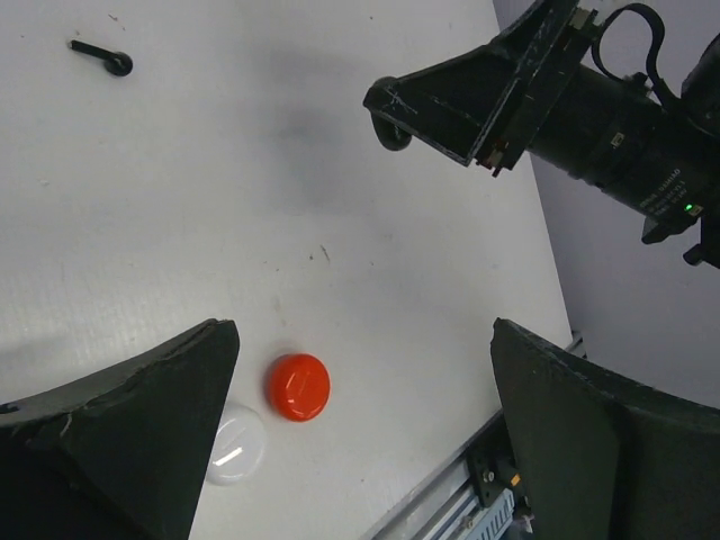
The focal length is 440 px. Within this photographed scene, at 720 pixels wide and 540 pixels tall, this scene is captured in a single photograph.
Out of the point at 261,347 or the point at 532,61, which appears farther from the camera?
the point at 261,347

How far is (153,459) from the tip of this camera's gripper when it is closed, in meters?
0.07

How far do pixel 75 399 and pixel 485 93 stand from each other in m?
0.25

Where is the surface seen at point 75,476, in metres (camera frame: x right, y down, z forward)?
(-0.045, 0.032, 0.069)

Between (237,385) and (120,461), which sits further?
(237,385)

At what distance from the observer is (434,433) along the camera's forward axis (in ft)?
1.46

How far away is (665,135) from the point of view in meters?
0.24

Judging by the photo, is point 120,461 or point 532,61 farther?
point 532,61

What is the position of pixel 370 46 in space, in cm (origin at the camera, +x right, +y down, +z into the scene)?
(1.1, -24.0, 46.2)

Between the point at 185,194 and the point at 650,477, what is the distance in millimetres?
293

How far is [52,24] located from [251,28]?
0.480 feet

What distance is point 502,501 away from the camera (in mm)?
515

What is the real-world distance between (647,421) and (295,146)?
343 millimetres

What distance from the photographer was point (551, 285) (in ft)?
2.31

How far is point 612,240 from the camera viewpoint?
702mm

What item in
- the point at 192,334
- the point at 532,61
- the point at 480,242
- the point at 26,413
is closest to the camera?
the point at 26,413

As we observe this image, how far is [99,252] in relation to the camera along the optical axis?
0.25m

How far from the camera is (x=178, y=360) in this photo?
10.5 cm

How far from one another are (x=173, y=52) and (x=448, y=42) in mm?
404

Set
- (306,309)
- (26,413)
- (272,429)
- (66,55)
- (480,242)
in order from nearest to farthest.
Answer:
1. (26,413)
2. (66,55)
3. (272,429)
4. (306,309)
5. (480,242)

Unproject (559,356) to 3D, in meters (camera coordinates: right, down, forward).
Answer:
(0.048, 0.020, 0.105)

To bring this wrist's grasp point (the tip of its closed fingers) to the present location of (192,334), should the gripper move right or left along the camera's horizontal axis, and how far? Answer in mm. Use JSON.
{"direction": "left", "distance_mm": 47}

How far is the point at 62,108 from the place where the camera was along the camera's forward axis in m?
0.25

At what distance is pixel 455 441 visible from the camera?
465 mm

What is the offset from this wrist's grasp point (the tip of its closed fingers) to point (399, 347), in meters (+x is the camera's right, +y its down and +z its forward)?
(0.038, 0.052, 0.276)

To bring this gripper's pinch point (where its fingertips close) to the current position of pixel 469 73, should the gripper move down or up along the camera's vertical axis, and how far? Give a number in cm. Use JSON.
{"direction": "up", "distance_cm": 13.3}

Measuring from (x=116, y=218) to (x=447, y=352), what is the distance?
1.126 ft
